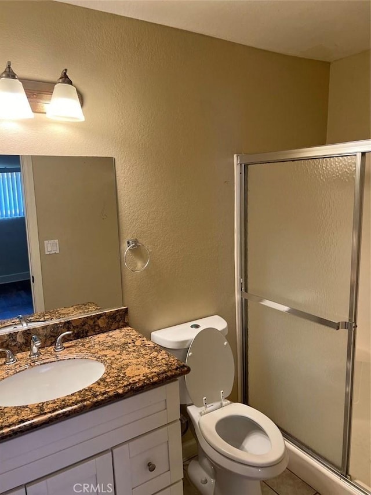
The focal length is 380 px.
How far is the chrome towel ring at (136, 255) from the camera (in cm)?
187.2
